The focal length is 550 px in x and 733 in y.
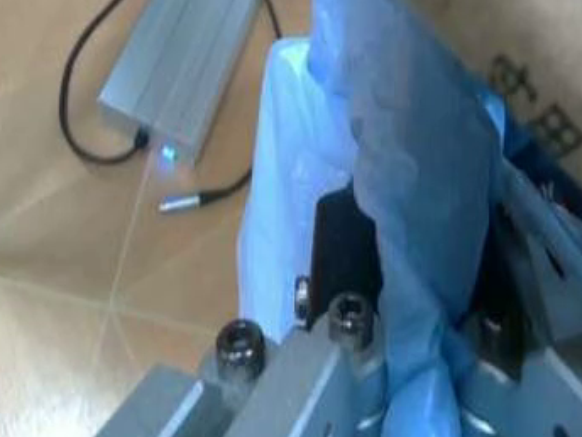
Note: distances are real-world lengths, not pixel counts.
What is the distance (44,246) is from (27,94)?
0.172 metres

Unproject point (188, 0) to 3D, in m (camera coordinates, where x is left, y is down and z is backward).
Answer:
(0.145, -0.235, -0.799)

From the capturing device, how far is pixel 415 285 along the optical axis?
0.316 ft

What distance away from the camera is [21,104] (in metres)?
0.761

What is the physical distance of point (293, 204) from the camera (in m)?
0.130

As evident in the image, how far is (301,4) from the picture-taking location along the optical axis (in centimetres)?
87.4

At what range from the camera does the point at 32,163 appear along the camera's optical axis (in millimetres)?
735

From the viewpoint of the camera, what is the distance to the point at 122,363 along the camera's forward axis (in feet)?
2.185

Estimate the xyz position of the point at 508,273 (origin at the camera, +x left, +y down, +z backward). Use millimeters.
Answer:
(-40, 8, -97)

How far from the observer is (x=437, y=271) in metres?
0.096

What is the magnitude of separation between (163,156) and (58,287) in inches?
6.91

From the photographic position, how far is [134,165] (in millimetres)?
751

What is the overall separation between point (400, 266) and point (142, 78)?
0.702 m

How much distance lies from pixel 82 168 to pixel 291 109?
0.662 meters

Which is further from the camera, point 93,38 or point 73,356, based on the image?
point 93,38

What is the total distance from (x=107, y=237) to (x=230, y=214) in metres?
0.153

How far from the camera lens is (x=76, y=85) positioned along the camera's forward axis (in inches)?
30.69

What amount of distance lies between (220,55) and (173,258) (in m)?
0.224

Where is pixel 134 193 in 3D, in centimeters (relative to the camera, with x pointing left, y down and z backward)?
(20.0, -2.5, -73.7)
